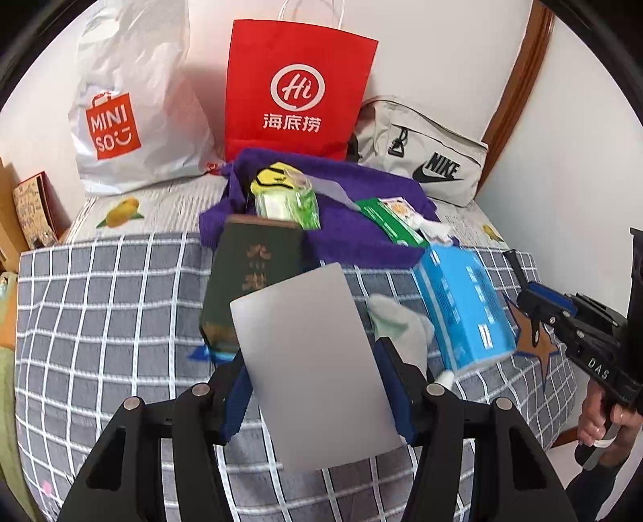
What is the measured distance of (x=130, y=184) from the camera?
11.40 inches

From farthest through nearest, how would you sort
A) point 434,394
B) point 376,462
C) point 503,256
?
point 503,256, point 376,462, point 434,394

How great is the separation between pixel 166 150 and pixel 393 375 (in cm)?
38.3

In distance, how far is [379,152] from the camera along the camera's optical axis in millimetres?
419

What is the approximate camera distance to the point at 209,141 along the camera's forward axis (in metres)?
0.35

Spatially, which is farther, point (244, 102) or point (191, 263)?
point (244, 102)

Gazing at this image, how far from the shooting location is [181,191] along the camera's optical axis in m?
0.33

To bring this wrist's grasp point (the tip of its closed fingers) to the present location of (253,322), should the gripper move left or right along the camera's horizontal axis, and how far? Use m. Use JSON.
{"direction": "left", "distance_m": 0.026}

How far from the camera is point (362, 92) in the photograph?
1.056 ft

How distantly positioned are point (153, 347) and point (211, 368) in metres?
0.06

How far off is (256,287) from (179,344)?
97 millimetres

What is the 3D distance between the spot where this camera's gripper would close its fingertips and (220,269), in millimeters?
108

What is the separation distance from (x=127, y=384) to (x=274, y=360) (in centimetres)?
18.5

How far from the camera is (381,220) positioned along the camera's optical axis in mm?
362

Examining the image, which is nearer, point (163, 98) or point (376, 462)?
point (376, 462)

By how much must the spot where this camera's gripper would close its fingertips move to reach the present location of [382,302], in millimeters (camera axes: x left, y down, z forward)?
(-67, -10, 118)

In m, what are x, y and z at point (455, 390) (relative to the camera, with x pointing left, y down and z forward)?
(-0.155, 0.125, 0.227)

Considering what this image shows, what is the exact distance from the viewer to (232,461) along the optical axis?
5.82 inches

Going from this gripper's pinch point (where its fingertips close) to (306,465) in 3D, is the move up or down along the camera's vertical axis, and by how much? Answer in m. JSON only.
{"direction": "down", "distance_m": 0.041}

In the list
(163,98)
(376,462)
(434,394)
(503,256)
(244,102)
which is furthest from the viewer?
(503,256)

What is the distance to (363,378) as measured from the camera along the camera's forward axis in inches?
3.41

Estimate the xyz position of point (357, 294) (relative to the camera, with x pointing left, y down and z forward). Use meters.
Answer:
(-0.046, 0.017, 0.280)

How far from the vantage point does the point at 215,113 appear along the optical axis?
35.5cm

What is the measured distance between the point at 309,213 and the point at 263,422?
0.782 ft

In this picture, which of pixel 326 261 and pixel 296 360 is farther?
pixel 326 261

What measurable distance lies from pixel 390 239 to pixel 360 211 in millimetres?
68

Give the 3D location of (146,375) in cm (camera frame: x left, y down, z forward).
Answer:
(15.5, 8.7, 17.2)
